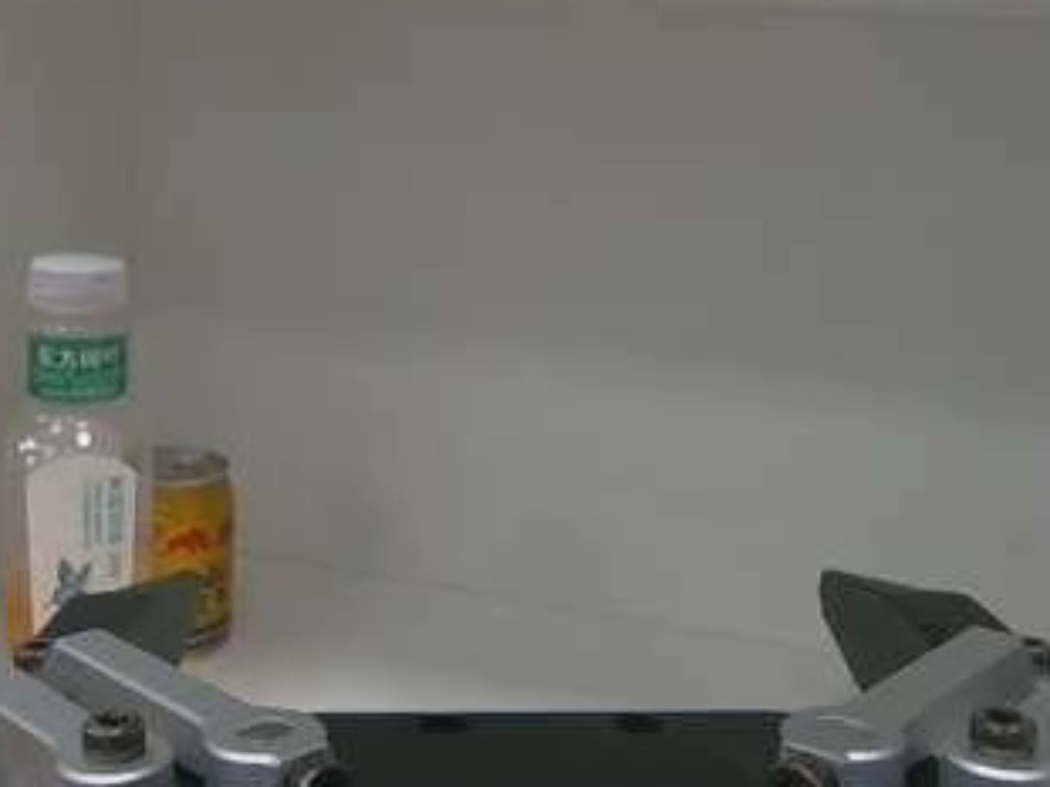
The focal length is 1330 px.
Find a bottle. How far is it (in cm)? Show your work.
Location: (75, 501)
Edge pixels: (8, 450), (133, 450)
Span in the image = 133 − 8 = 125 px
True span ≈ 5.0 cm
Depth = focal length × true span ÷ span in the image = 1330 × 5.0 ÷ 125 = 53.2 cm
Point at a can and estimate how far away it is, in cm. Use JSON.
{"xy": [194, 501], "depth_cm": 62.9}
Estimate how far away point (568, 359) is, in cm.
70.5
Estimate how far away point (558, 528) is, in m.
0.72
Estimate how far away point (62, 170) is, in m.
0.70
